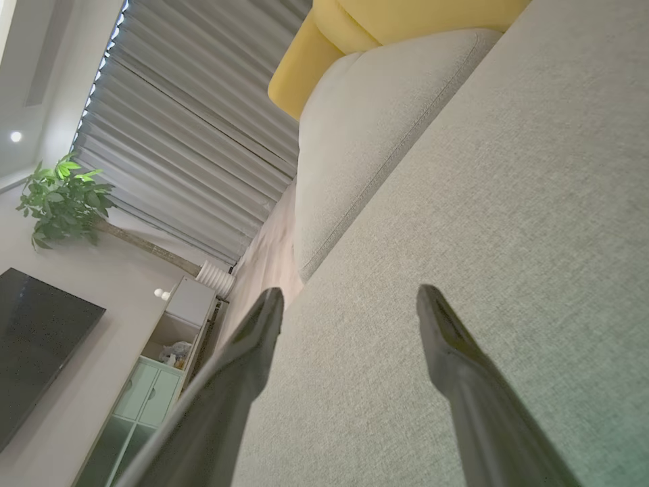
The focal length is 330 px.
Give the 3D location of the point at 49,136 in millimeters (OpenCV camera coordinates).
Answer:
(-2715, -1048, 3464)

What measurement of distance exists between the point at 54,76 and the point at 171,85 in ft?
3.344

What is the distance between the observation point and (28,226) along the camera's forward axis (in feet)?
9.687

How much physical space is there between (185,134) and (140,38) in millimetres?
859

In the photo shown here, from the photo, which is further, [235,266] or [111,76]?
[235,266]

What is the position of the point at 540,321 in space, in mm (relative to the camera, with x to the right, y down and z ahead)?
(99, 36, 144)

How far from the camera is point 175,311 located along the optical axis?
2712mm

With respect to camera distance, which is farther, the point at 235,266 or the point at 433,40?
the point at 235,266

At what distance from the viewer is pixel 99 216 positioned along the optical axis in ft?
10.515

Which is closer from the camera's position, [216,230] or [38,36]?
[38,36]

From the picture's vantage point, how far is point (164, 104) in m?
3.407

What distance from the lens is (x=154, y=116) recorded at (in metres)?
3.450

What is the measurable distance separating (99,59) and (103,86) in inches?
9.73

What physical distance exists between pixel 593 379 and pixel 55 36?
13.360 ft

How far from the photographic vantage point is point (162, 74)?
10.809ft

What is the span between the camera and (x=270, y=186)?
3764mm

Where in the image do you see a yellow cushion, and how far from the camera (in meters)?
[317,53], 2.477 meters

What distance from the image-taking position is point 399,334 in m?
0.216
